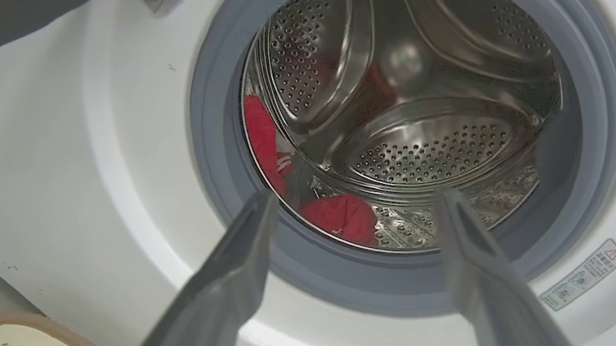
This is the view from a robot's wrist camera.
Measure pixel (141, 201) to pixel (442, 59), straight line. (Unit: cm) 51.3 cm
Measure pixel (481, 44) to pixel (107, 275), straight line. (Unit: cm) 60.3 cm
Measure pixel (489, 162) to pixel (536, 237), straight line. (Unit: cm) 45.7 cm
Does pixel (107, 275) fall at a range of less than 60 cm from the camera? Yes
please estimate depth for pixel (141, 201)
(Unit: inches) Looks like 15.9 in.
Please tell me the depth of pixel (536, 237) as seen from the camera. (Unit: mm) Depth: 316 mm.
